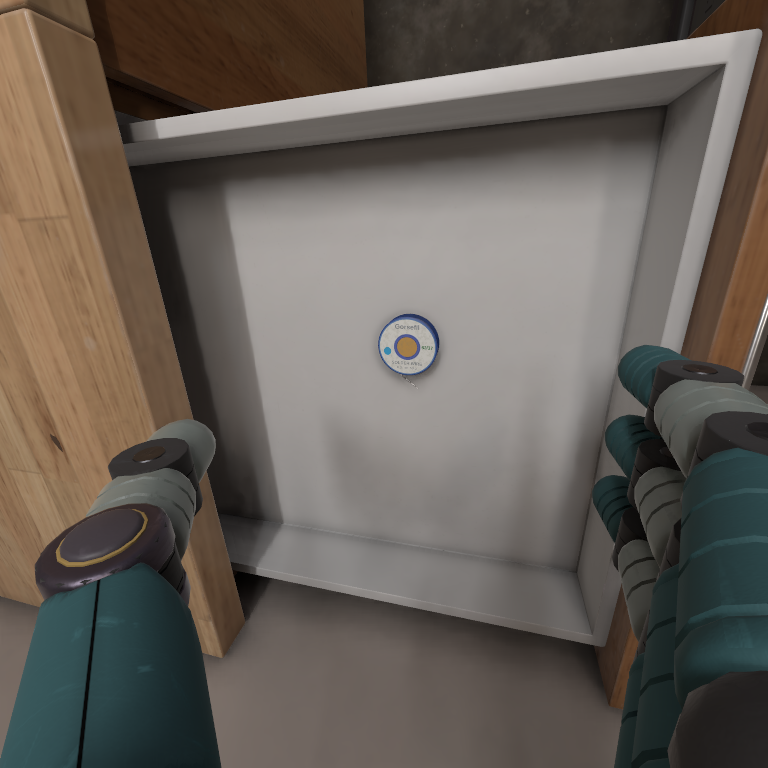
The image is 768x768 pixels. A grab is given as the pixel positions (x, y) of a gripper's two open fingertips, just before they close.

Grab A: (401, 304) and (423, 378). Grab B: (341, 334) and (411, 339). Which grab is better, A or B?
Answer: A

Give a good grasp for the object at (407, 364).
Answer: [[376, 318], [443, 367]]

